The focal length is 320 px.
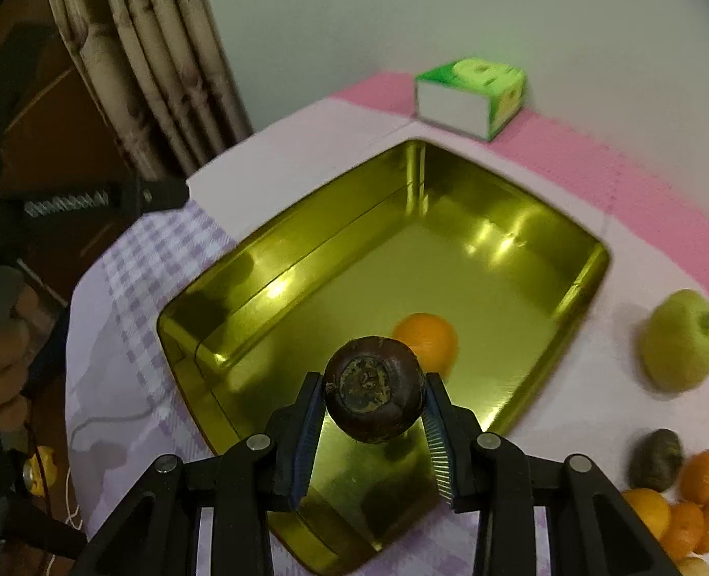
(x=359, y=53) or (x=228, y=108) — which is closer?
(x=359, y=53)

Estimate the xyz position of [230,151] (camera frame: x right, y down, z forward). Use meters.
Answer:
(-0.162, -0.177, 0.363)

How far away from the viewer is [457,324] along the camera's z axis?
18.8 centimetres

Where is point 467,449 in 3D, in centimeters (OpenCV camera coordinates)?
(3.0, 4.3, 7.3)

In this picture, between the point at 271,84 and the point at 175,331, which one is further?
the point at 271,84

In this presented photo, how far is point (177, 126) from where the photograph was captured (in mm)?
808

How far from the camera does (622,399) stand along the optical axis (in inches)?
5.43

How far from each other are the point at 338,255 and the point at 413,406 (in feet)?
0.483

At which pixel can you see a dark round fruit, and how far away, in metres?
(374, 389), 0.103 metres

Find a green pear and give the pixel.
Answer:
[680,348]

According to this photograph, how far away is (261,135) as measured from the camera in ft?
1.222

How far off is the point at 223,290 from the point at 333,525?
157 millimetres

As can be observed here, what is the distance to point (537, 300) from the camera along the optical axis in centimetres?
18.7

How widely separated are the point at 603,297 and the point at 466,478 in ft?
0.647

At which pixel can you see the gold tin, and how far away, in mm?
(554, 307), 182 mm

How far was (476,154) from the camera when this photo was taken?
0.289 meters

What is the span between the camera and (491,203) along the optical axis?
214 millimetres

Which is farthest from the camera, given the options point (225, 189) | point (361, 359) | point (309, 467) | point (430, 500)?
point (225, 189)

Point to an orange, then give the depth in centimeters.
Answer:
[428,343], 14.7 centimeters

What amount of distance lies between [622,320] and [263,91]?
966 millimetres

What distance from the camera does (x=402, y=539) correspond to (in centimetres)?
12.4
